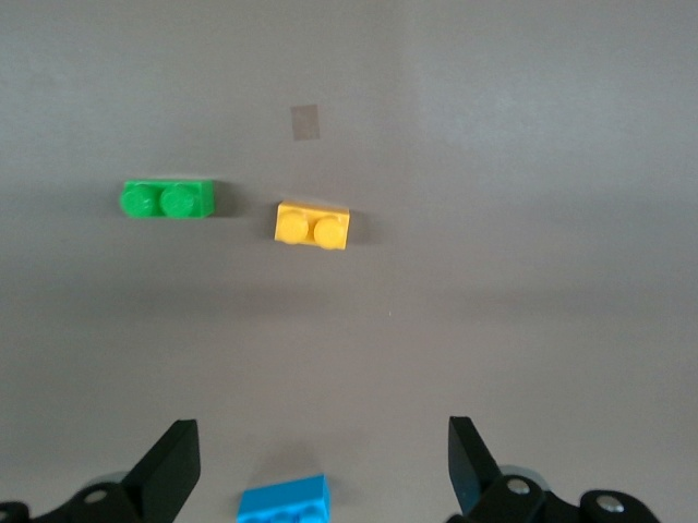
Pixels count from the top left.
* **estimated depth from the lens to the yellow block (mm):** 351
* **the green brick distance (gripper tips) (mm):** 259
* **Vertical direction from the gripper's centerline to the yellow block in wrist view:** up
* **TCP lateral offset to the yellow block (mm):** left 30
